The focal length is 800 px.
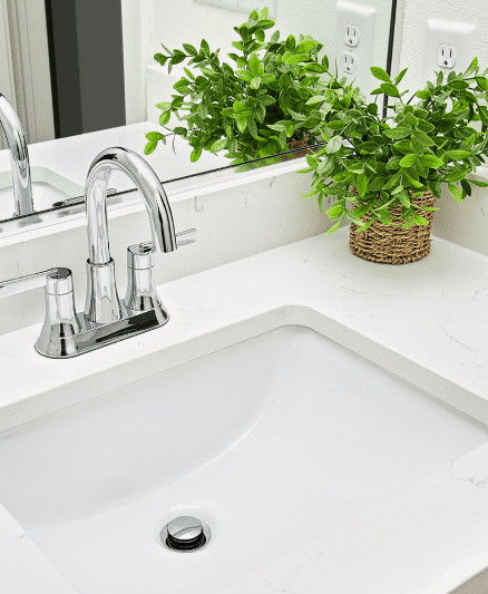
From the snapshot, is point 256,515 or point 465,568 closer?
point 465,568

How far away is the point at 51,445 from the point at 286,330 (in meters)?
0.35

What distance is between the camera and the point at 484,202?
1.20 meters

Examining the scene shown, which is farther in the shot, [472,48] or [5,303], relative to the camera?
[472,48]

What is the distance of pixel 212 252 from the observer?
3.78 ft

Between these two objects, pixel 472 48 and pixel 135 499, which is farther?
pixel 472 48

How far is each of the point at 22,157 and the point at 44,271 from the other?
138mm

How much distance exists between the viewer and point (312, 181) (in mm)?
1162

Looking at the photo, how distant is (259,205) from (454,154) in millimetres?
284

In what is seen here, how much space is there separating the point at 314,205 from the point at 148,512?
0.55m

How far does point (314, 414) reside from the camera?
1028 mm

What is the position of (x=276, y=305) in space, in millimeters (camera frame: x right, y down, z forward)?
(43, 12, 1064)

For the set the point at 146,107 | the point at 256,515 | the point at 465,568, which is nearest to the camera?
the point at 465,568

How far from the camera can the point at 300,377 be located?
3.50 ft

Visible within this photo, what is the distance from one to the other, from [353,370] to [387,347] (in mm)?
62

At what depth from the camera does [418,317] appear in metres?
1.05

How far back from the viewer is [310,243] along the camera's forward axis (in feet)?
4.10

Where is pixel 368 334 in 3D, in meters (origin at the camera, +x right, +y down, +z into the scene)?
(0.16, 0.05, 1.01)

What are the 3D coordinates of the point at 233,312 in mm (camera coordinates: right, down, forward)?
(-14, 20, 1049)

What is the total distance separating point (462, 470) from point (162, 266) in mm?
508

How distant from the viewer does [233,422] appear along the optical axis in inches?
40.4

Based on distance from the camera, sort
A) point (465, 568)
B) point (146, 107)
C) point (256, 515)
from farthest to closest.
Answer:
point (146, 107)
point (256, 515)
point (465, 568)

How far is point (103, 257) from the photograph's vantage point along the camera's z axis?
3.05 feet
